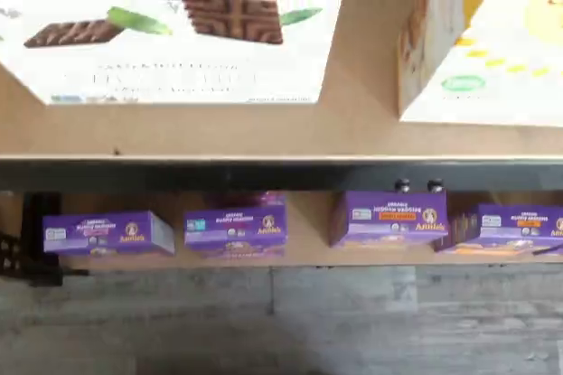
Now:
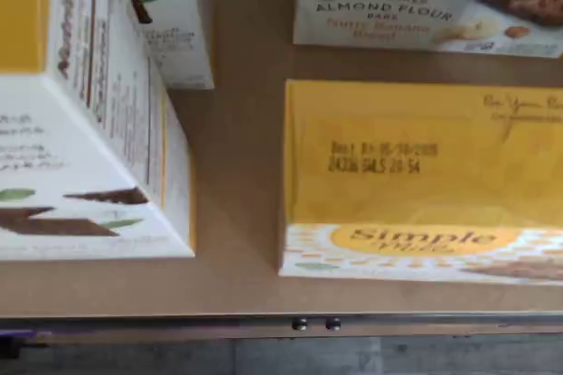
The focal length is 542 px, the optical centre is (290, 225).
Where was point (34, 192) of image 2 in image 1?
out of view
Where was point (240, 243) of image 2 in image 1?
[360, 90]
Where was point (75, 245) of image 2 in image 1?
[229, 63]
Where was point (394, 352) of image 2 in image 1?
[429, 283]
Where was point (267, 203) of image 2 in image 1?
[385, 53]
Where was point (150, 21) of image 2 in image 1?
out of view
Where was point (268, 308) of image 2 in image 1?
[390, 152]
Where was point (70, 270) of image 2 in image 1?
[198, 114]
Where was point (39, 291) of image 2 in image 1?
[170, 132]
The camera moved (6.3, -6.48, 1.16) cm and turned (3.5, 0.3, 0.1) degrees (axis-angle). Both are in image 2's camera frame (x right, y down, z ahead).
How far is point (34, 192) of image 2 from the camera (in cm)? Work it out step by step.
In image 1: out of view, so can't triangulate
Depth ≈ 15.5 cm
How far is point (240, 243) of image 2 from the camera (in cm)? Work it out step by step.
In image 1: (360, 90)
Lens distortion: small
Without the rotation = (360, 90) rotated by (-3.5, -0.3, -0.1) degrees = (356, 125)
Shift in y = 125 − 243 = -118 px
Pixels from centre = 125 − 225 = -100 px
Depth = (focal length × move down − pixels from centre × move ahead) ÷ shift = (542 × (-6.48) − (-100) × 1.16) ÷ (-118) = (-3512.16 − (-116)) ÷ (-118) = -3396.16 ÷ (-118) = 28.8 cm
